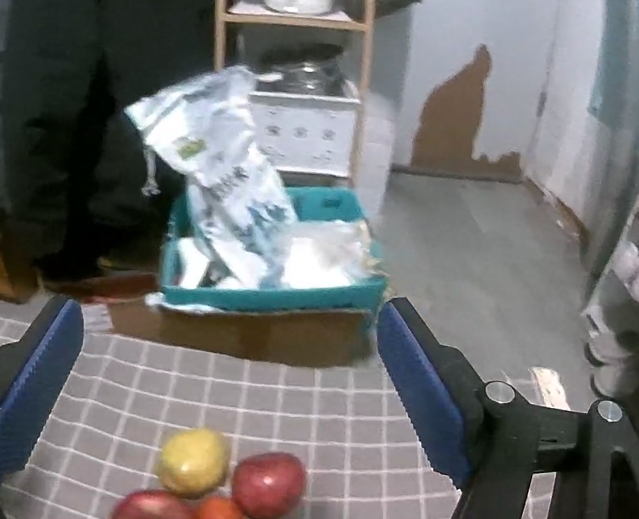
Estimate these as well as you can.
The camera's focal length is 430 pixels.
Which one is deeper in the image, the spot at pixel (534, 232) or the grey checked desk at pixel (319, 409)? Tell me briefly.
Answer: The spot at pixel (534, 232) sits farther back.
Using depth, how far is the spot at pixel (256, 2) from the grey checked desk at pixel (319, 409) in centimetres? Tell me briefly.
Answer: Around 86.2 centimeters, point to point.
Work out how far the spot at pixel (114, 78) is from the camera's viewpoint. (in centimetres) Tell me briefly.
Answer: 58.2 centimeters from the camera.
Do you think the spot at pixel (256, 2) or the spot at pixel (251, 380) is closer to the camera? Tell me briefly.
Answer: Closer: the spot at pixel (251, 380)
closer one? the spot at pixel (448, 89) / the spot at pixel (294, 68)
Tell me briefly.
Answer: Going with the spot at pixel (294, 68).
